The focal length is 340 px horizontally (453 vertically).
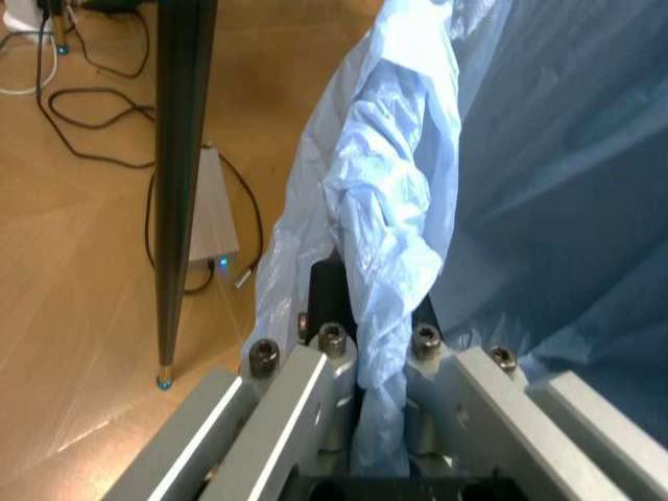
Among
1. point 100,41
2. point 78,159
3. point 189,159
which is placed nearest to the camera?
point 189,159

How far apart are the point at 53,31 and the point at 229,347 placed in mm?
784

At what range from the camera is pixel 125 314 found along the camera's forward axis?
0.770 m

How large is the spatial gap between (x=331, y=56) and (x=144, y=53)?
67.3cm

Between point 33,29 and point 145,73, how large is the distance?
0.859 ft

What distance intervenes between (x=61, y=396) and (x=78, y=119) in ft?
1.755

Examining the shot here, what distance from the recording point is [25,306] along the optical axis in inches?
27.75

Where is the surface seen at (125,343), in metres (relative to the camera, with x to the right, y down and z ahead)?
(-0.462, 0.149, 0.751)

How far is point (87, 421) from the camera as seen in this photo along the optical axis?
0.679 m

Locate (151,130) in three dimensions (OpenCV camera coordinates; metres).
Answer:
(-0.507, -0.260, 0.943)

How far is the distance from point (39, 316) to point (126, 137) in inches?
15.76

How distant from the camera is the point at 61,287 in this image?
73.9 cm

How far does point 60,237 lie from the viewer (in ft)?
2.529

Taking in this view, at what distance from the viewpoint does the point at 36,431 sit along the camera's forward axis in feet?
2.117

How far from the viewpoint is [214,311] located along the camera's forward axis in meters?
0.849

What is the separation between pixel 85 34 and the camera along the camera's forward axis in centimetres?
97.2

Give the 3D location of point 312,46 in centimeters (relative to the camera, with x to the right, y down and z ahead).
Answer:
(-8.0, -61.9, 133.9)

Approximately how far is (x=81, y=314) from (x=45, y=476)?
0.780 ft

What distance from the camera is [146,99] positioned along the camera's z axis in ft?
3.200

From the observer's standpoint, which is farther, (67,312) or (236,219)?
(236,219)

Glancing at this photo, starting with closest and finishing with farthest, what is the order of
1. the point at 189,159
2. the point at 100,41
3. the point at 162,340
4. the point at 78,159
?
the point at 189,159 → the point at 162,340 → the point at 78,159 → the point at 100,41

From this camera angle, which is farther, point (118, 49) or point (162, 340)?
point (118, 49)

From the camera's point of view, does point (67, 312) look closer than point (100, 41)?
Yes
